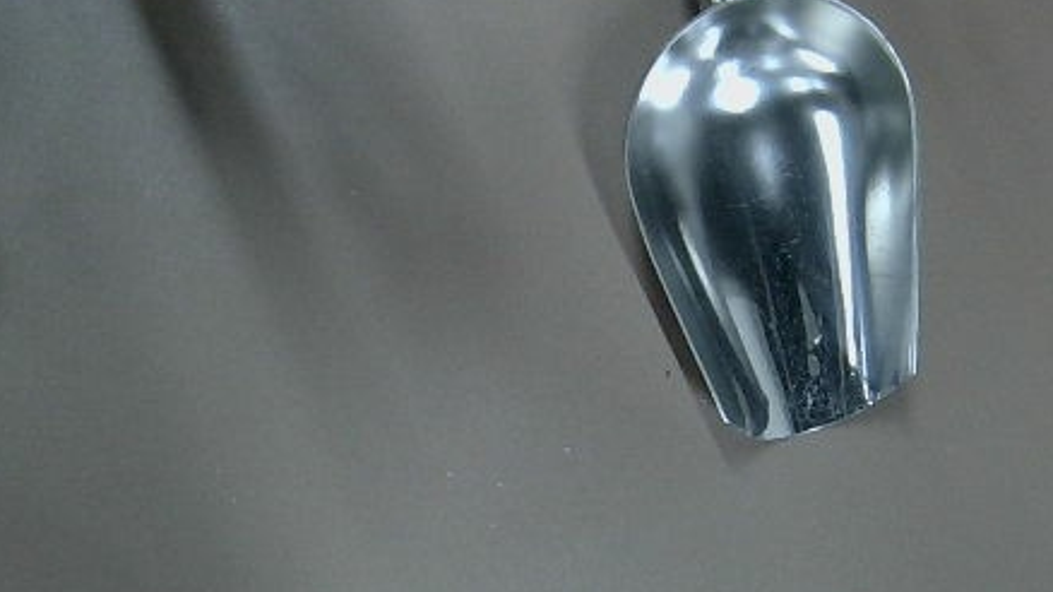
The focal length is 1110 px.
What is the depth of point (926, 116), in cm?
39.8
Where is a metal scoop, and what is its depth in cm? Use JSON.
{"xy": [770, 123], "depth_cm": 36.3}
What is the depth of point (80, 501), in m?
0.396
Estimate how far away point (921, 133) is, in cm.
39.8
